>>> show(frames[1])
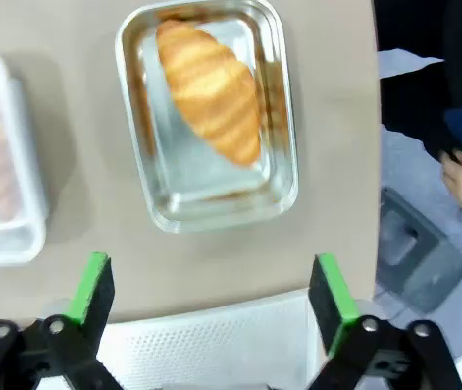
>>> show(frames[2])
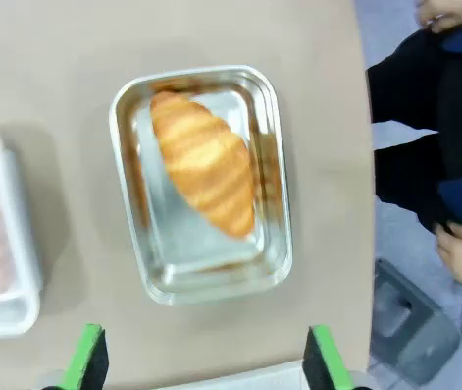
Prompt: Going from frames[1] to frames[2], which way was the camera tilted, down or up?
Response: up

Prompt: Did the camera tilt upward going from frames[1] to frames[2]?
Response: yes

